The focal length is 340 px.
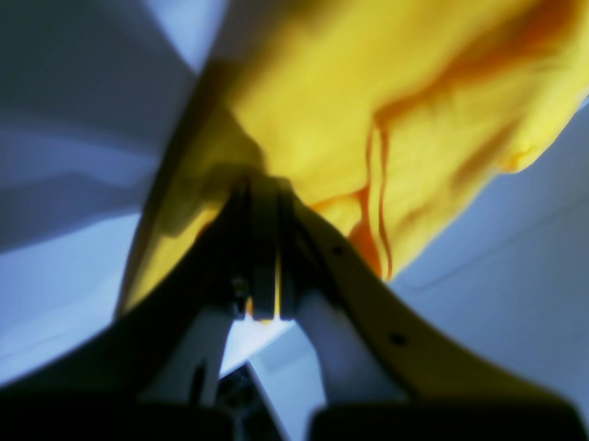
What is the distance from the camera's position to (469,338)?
2.115 feet

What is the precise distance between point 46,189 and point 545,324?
689 mm

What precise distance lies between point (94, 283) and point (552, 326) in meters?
0.66

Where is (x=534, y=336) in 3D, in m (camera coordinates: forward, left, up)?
(0.577, -0.392, -0.191)

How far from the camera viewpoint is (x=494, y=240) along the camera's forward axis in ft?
1.90

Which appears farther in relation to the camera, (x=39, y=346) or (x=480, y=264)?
(x=480, y=264)

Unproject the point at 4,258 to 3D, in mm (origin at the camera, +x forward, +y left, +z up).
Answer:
(98, 91, -12)

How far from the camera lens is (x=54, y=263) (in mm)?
114

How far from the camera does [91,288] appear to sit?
14.0cm

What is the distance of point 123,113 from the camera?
89 millimetres

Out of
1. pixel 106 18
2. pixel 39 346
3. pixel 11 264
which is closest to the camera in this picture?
pixel 106 18

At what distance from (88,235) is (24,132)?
47mm

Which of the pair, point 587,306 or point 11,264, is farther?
point 587,306

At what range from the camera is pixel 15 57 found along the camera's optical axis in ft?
0.21

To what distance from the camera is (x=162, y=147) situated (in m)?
0.10

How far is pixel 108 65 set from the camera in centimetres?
7.8

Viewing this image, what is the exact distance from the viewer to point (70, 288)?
0.429ft

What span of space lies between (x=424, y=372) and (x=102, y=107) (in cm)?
9.3

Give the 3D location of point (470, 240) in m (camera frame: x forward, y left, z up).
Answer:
(0.601, -0.301, -0.034)

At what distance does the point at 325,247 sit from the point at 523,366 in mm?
685

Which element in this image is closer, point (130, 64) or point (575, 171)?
point (130, 64)

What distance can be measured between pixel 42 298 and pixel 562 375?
0.72 m

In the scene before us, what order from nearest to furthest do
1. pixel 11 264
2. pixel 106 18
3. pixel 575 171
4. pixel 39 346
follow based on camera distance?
pixel 106 18 < pixel 11 264 < pixel 39 346 < pixel 575 171
